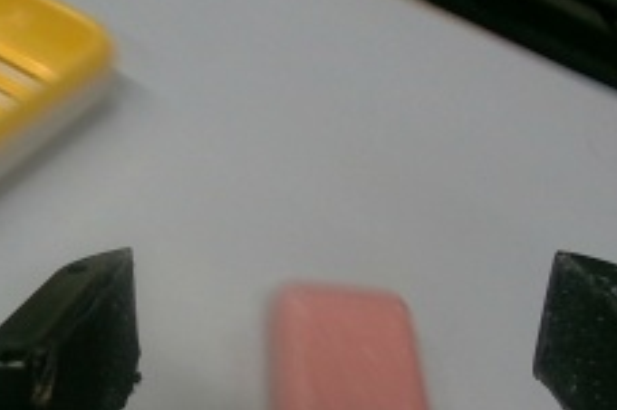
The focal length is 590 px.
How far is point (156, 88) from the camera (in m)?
0.31
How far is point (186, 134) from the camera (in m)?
0.30
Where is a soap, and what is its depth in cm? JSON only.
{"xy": [354, 395], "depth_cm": 19.7}
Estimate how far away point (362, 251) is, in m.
0.28
